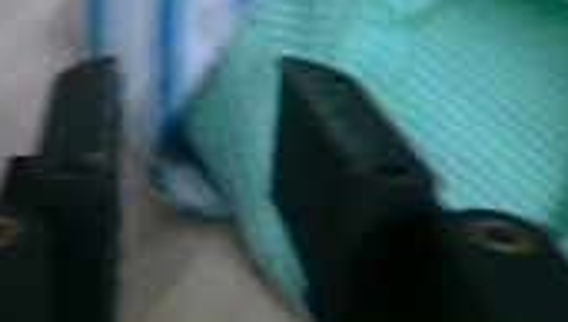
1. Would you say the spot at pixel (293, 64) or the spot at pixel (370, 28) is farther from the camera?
the spot at pixel (370, 28)
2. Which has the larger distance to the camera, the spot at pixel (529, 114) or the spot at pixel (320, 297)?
the spot at pixel (529, 114)
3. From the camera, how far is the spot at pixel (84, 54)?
around 13.2 centimetres
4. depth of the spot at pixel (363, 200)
around 7.5 centimetres
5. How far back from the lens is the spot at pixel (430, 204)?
around 7.6 centimetres
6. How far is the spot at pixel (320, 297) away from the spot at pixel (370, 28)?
around 5.7 centimetres
